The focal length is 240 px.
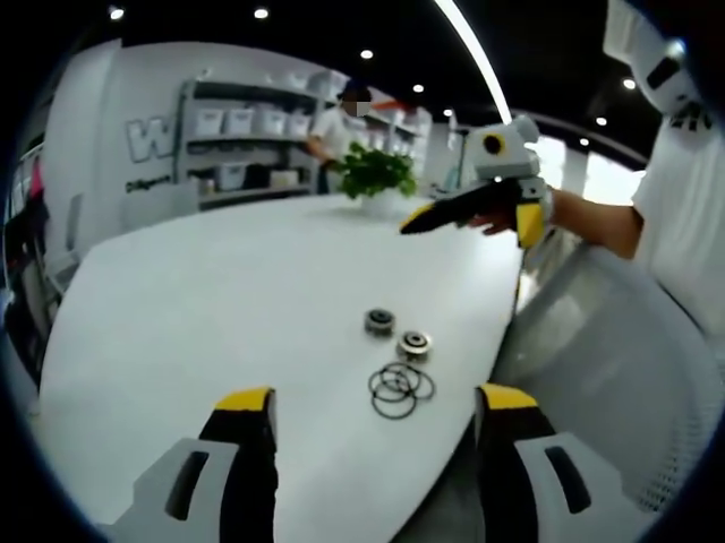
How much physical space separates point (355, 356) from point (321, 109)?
2.673 m

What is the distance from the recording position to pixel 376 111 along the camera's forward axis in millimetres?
3133

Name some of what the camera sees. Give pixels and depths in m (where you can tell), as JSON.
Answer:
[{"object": "wheels", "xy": [381, 321], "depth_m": 0.301}, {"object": "shelves", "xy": [297, 125], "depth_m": 2.005}, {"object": "rings", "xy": [415, 344]}]

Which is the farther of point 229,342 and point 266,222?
point 266,222

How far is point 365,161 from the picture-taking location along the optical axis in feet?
2.818

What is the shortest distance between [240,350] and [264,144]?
2859 millimetres

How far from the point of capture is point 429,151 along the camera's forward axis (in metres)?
4.781

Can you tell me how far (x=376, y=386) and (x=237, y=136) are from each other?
222.4 cm

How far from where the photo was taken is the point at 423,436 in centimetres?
17.9

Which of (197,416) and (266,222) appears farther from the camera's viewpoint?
(266,222)

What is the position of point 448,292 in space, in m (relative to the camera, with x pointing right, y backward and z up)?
(0.146, -0.431, -0.026)

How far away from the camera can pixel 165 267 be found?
395mm

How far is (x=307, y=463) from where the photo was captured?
0.145m

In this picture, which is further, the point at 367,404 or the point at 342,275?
the point at 342,275

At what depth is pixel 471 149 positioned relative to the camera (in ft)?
0.801

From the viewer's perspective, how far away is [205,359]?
0.219m

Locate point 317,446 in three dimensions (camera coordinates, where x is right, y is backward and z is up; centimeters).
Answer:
(-4.3, -16.1, -13.9)

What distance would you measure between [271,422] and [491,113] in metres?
6.028
